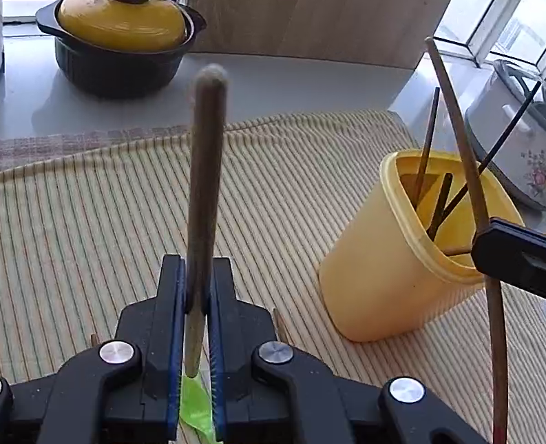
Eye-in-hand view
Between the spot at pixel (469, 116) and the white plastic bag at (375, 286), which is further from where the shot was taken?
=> White plastic bag not found
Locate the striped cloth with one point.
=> (25, 249)
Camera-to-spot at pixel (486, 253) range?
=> 15.0 cm
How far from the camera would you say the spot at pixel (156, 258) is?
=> 33.8 cm
